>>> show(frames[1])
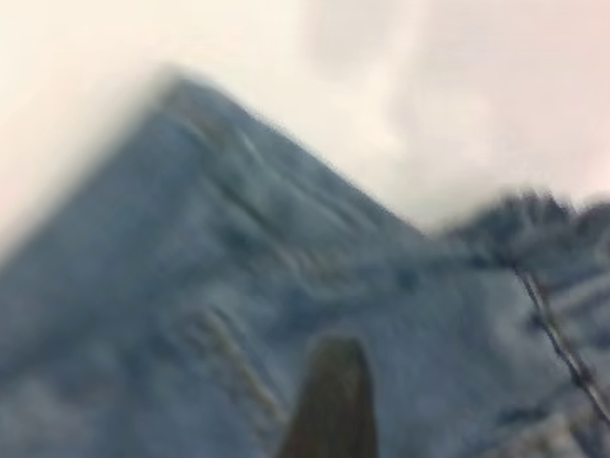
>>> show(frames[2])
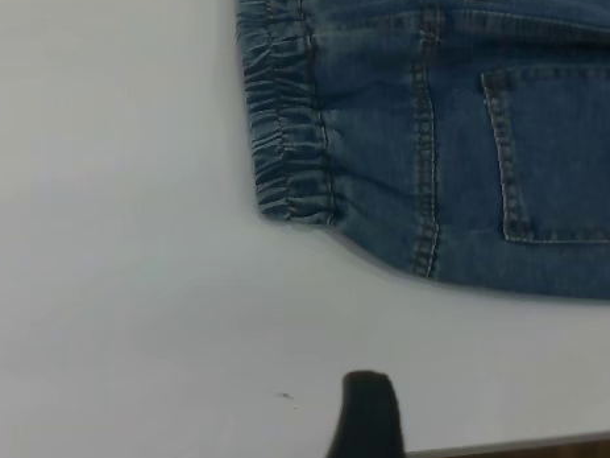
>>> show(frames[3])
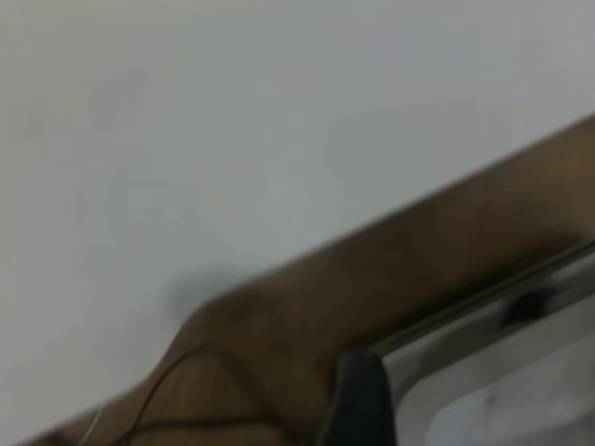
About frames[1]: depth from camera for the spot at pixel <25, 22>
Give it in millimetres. 332 millimeters.
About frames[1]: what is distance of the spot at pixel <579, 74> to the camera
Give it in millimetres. 369 millimeters.
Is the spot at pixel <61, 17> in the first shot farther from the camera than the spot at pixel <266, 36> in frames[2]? No.
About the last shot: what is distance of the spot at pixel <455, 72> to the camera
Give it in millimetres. 406 millimeters.
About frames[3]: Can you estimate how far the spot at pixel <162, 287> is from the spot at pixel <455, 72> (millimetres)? 196 millimeters.
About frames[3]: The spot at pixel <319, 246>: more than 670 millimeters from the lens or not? No.
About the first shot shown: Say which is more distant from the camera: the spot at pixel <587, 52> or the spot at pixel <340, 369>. The spot at pixel <587, 52>.
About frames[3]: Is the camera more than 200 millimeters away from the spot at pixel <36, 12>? Yes.
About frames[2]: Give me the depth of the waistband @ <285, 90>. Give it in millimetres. 482 millimeters.
